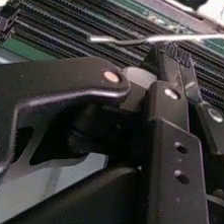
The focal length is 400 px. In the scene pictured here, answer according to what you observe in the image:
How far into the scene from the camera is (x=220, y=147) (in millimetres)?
109

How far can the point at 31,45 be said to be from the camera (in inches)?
7.65

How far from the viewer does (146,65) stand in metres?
0.15

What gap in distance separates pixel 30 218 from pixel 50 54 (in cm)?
13.6

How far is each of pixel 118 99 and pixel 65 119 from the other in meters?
0.01

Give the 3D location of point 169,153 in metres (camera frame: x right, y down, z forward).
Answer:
(0.013, 0.009, 0.090)

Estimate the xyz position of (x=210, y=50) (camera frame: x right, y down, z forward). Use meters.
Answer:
(0.047, -0.030, 0.189)

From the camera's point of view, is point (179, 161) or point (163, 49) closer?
point (179, 161)

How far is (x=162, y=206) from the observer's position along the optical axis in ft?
0.24

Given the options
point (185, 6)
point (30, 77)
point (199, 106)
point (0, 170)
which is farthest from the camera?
point (185, 6)

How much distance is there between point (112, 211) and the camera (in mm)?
77

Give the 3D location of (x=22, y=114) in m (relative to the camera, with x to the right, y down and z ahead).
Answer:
(-0.020, 0.000, 0.090)

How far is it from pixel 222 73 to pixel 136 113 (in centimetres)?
9.3

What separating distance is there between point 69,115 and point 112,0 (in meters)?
0.09

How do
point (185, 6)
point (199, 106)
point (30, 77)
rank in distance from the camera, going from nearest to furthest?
point (30, 77)
point (199, 106)
point (185, 6)

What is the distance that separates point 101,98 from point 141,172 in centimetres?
2.7

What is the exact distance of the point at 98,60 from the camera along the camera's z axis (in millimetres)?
120

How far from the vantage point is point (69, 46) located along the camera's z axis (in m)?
0.19

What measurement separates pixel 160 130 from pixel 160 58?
0.05 meters

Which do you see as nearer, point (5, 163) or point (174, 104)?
point (5, 163)

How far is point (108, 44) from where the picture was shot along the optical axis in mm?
189

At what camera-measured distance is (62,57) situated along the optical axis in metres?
0.20

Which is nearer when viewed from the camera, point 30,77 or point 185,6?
point 30,77
